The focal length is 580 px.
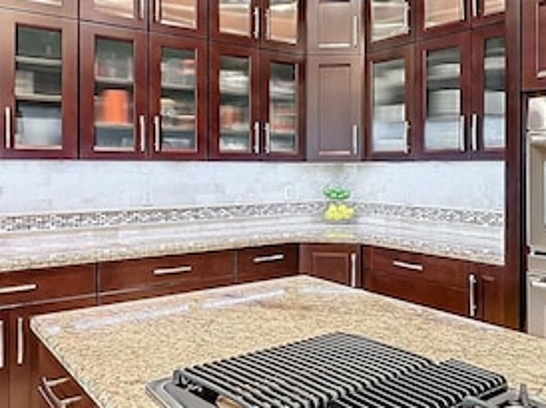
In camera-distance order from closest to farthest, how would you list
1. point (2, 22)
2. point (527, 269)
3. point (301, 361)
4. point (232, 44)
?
point (301, 361), point (527, 269), point (2, 22), point (232, 44)

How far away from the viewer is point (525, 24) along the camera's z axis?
2.45 metres

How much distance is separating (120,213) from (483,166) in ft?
7.38

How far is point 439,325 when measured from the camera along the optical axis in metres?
1.52

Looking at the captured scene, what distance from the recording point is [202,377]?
1.08m

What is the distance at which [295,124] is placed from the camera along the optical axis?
13.1ft

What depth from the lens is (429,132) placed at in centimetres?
349

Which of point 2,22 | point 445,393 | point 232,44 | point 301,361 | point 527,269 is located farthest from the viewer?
point 232,44

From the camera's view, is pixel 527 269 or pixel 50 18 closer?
pixel 527 269

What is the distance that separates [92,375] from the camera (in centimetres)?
118

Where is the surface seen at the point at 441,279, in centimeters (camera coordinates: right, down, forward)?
(91, 40, 309)

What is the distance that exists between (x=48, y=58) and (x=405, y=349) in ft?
8.30

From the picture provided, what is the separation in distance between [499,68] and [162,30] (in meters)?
1.91

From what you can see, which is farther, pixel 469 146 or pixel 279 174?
pixel 279 174

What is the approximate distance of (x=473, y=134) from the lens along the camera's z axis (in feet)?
10.5

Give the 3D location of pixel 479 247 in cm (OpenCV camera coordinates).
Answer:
(113, 23, 315)

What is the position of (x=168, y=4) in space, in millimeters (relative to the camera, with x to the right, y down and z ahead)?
(-607, -1179, 3404)

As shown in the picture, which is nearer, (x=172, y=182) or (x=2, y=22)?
(x=2, y=22)

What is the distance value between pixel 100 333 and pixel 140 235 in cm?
213

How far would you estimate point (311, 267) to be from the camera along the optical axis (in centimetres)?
367

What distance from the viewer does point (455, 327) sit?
150 cm

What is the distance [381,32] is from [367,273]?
1.59 m

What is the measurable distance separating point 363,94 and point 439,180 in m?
0.77
